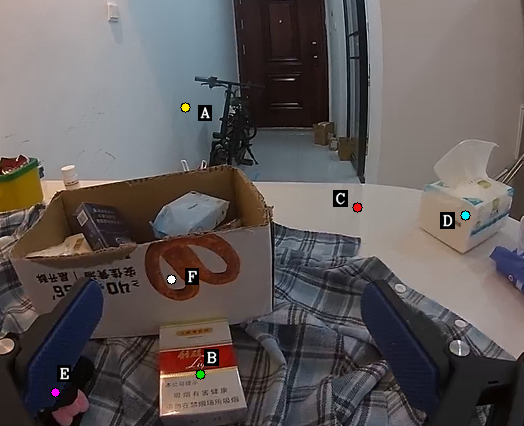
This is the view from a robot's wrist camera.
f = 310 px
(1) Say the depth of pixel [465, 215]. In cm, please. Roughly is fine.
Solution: approx. 32 centimetres
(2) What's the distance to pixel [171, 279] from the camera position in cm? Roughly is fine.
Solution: approx. 22 centimetres
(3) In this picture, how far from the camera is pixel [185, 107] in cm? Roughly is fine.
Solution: approx. 213 centimetres
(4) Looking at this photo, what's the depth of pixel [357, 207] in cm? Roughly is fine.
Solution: approx. 46 centimetres
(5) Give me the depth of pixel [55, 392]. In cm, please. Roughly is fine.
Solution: approx. 6 centimetres
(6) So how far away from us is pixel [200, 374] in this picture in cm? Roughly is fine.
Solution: approx. 19 centimetres
